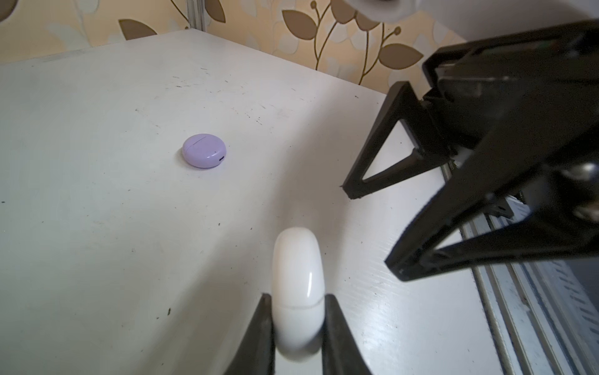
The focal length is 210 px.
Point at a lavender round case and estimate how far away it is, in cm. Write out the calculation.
Pixel: (204, 149)
Endpoints: (204, 133), (204, 168)
Size in pixels = 168 - 133 = 35 px
Physical size ≈ 4.5 cm
Depth = focal length * physical size / size in pixels = 210 * 4.5 / 35 = 27.0 cm
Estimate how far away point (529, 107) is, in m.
0.067
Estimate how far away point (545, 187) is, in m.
0.074
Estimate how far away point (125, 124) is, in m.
0.283
